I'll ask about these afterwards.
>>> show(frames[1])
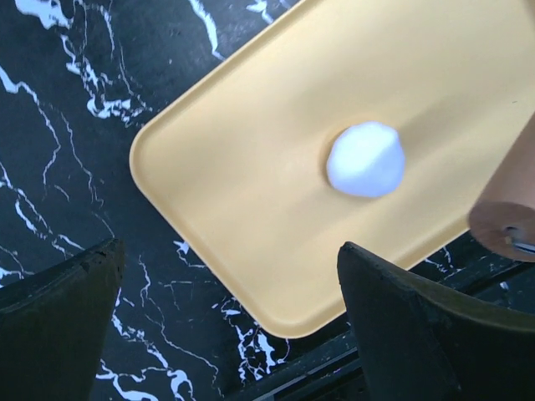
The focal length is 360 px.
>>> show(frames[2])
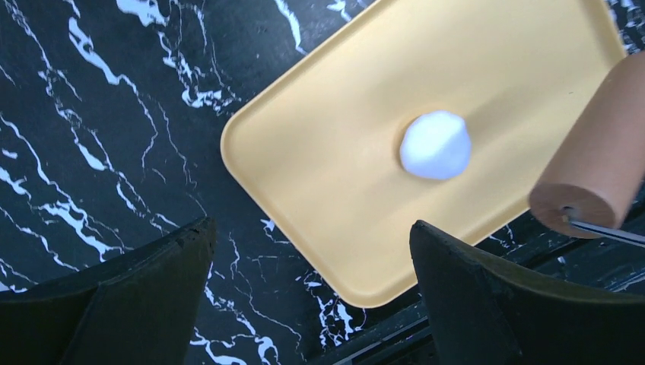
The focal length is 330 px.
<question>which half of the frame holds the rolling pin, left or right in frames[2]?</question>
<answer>Right</answer>
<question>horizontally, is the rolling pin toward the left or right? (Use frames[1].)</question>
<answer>Right</answer>
